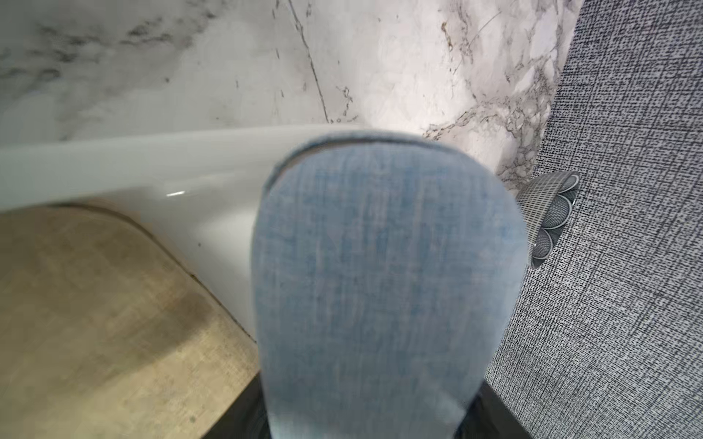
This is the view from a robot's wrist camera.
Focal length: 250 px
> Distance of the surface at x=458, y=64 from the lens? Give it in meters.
Close to 0.178 meters.
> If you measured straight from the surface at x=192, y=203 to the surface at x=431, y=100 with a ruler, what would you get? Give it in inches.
About 6.2 inches.
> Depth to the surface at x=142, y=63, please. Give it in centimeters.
8.3 centimeters.
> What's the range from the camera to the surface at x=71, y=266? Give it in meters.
Around 0.080 meters.
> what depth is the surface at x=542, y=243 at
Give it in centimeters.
About 32.4 centimeters from the camera.
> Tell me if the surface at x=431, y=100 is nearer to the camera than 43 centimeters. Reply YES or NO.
YES
